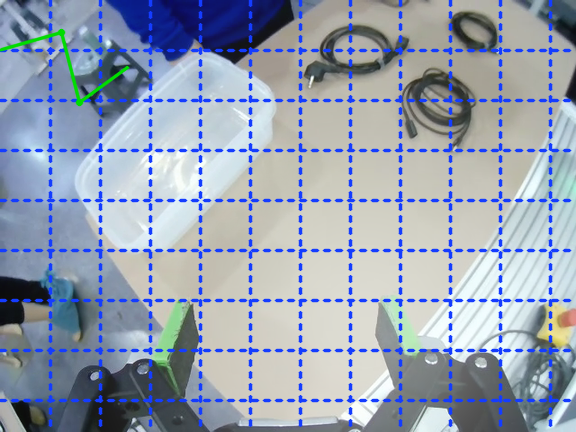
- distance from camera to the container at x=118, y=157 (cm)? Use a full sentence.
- The range from the camera to the container at x=118, y=157 is 50.4 cm.
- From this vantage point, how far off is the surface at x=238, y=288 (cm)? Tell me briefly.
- The surface at x=238, y=288 is at a depth of 50.9 cm.
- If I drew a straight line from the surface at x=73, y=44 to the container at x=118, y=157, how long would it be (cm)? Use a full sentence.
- The Euclidean distance from the surface at x=73, y=44 to the container at x=118, y=157 measures 281.0 cm.
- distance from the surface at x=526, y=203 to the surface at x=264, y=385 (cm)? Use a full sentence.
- The distance separating the surface at x=526, y=203 and the surface at x=264, y=385 is roughly 67.6 cm.
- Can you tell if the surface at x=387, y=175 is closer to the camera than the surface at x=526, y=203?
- yes
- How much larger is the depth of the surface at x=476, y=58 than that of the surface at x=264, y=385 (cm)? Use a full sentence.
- Along the optical axis, the surface at x=476, y=58 is offset behind the surface at x=264, y=385 by 11.3 cm.
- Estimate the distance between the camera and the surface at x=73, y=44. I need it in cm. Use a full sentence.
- The distance between the lens and the surface at x=73, y=44 is 219.9 cm.
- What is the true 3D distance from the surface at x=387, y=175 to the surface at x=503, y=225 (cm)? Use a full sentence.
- Taking depth into account, the surface at x=387, y=175 and the surface at x=503, y=225 are 32.5 cm apart.
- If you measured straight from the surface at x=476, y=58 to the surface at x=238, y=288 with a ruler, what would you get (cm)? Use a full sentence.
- Measured in 3D, the distance from the surface at x=476, y=58 to the surface at x=238, y=288 is 68.5 cm.
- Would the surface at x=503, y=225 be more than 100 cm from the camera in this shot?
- no
